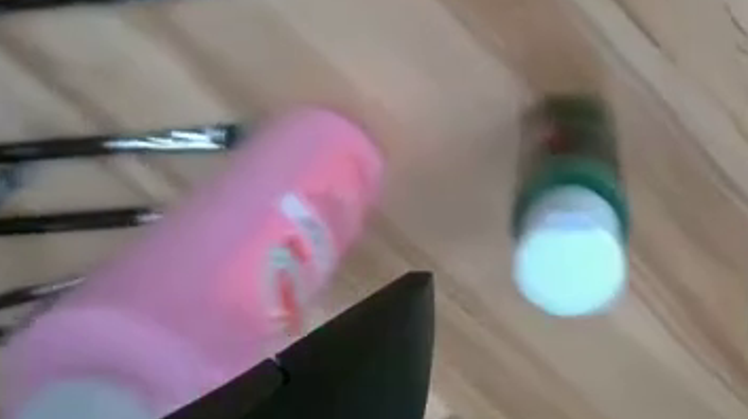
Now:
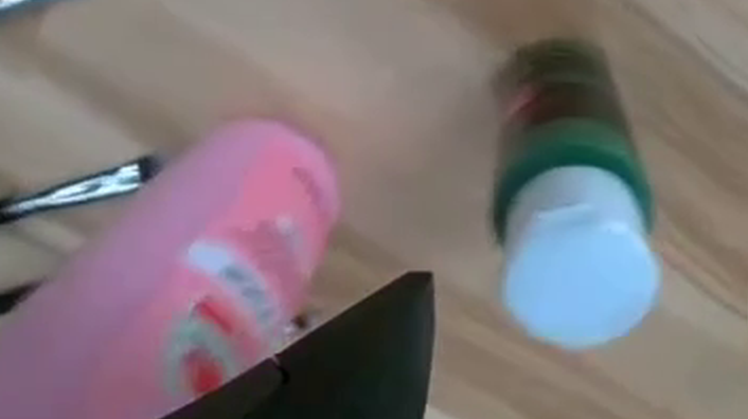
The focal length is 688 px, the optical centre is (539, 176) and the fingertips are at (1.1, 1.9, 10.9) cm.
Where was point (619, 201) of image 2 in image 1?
[609, 221]
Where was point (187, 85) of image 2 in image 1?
[278, 74]
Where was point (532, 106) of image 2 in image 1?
[553, 139]
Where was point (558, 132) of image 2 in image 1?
[569, 161]
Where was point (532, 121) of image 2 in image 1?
[551, 150]
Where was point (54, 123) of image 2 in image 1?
[164, 85]
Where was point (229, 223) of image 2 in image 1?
[305, 186]
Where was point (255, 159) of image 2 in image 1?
[321, 142]
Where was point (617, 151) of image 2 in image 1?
[610, 184]
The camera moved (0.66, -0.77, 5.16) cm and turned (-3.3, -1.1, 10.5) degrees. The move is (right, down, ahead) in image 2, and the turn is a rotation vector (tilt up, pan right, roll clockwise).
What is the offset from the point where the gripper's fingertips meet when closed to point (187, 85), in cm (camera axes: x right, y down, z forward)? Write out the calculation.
Same point in image 1: (278, 74)
Lens distortion: small
With the camera's turn undone = (278, 74) rotated by (3.3, 1.1, -10.5) degrees = (273, 83)
Parallax in x = 273 − 187 = 86 px
Pixels from centre = 273 − 539 = -266 px
Depth = (focal length × move right − pixels from centre × move ahead) / parallax = (688 × 0.66 − (-266) × 5.16) / 86 = (454.08 − (-1372.56)) / 86 = 1826.64 / 86 = 21.2 cm
Right of the camera = (x − centre x) × depth / focal length = (187 − 539) × 21.2 / 688 = -10.8 cm
Down from the camera = (y − centre y) × depth / focal length = (85 − 176) × 21.2 / 688 = -2.8 cm
From the fingertips = (right, down, depth) − fingertips = (-10.8, -2.8, 21.2) − (1.1, 1.9, 10.9) = (-11.9, -4.7, 10.3) cm
Between the fingers? no
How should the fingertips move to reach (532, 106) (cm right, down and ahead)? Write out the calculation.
Same point in image 1: (553, 139)
Lens distortion: small
With the camera's turn undone = (553, 139) rotated by (3.3, 1.1, -10.5) degrees = (556, 96)
Parallax in x = 556 − 532 = 24 px
Pixels from centre = 556 − 539 = 17 px
Depth = (focal length × move right − pixels from centre × move ahead) / parallax = (688 × 0.66 − 17 × 5.16) / 24 = (454.08 − 87.72) / 24 = 366.36 / 24 = 15.3 cm
Right of the camera = (x − centre x) × depth / focal length = (532 − 539) × 15.3 / 688 = -0.2 cm
Down from the camera = (y − centre y) × depth / focal length = (106 − 176) × 15.3 / 688 = -1.6 cm
From the fingertips = (right, down, depth) − fingertips = (-0.2, -1.6, 15.3) − (1.1, 1.9, 10.9) = (-1.3, -3.5, 4.4) cm
Between the fingers? no
